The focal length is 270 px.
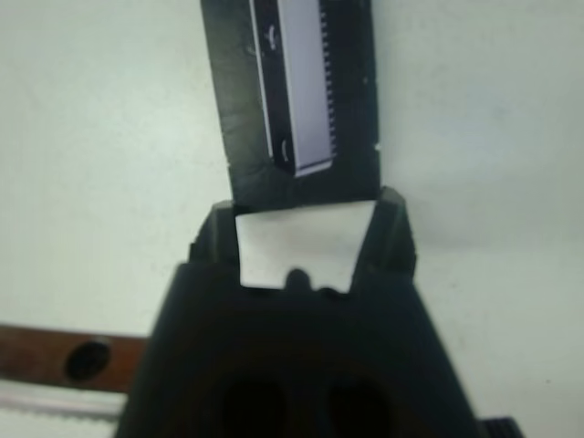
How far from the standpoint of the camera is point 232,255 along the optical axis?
85 mm

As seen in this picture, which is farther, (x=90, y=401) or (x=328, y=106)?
(x=90, y=401)

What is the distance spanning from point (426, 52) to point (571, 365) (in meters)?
0.17

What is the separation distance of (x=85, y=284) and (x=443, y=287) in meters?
0.18

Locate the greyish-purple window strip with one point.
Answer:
[303,84]

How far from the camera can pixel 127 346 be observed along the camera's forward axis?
15.0 centimetres

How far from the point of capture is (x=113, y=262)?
141 mm

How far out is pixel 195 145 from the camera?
12.6cm

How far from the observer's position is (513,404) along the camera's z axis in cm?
13.4

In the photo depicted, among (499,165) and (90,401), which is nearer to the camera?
(499,165)

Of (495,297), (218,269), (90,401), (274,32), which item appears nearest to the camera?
(218,269)

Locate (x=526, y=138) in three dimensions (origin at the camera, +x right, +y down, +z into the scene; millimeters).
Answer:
(105, -34, 111)

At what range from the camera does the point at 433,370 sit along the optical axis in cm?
4.2

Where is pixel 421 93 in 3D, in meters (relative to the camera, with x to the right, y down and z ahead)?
(0.060, -0.053, 0.112)

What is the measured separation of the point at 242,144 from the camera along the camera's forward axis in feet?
0.38

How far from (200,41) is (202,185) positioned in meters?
0.06

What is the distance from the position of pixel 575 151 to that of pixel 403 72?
81 millimetres

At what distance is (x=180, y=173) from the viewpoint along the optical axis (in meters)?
0.13
